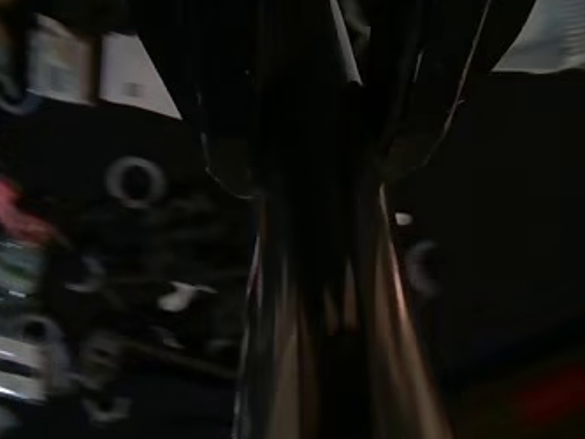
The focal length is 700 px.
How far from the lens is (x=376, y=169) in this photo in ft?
0.264

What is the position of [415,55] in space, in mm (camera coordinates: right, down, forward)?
(13, -17, 77)

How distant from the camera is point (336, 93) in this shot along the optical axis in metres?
0.082

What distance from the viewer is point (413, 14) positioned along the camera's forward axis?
0.242ft

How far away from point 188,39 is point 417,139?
29 millimetres

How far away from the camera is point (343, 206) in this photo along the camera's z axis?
0.074m

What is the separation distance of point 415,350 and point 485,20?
0.033 metres

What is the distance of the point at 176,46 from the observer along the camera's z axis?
0.073 meters

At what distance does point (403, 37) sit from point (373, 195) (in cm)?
1.7

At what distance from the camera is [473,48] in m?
0.076

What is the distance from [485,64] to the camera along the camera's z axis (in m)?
0.078

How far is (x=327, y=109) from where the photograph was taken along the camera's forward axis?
80 mm

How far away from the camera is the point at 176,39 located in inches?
2.84

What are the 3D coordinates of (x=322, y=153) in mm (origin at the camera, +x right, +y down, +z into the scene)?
(3, -7, 77)

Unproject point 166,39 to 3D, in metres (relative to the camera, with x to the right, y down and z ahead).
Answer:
(-0.013, -0.018, 0.072)
